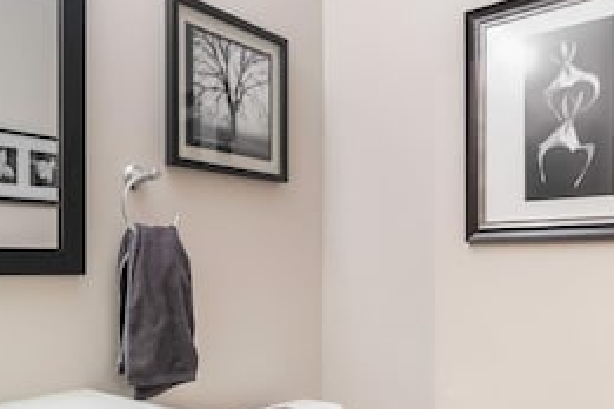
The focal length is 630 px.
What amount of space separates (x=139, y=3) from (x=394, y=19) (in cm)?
73

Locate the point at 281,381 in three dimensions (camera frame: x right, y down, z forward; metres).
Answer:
(-0.08, 0.51, 1.74)

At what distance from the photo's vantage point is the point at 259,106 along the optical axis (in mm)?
1736

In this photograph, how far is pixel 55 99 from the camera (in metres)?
1.26

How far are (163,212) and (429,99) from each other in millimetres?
789

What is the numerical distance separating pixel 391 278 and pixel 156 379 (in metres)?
0.76

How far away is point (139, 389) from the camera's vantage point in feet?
4.26

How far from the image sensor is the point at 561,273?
149 centimetres

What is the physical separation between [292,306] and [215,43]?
2.47 feet

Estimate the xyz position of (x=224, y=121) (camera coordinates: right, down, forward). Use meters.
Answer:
(-0.21, -0.21, 1.62)

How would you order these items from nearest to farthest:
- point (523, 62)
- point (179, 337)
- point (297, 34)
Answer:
1. point (179, 337)
2. point (523, 62)
3. point (297, 34)

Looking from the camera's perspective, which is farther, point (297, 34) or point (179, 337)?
point (297, 34)

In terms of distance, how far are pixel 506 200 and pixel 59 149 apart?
1047 millimetres

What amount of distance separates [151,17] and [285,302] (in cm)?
83

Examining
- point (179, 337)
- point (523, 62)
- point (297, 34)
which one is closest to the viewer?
point (179, 337)

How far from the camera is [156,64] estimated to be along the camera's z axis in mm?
1490

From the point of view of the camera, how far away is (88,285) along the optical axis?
1298 mm

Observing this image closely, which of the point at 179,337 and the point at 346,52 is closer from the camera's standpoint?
the point at 179,337

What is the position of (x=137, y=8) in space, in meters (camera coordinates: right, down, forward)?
(-0.39, -0.44, 1.46)

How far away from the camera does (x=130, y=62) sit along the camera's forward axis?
144 centimetres

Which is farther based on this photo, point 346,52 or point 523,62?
point 346,52

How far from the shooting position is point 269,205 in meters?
1.76

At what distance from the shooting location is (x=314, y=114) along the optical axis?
195cm
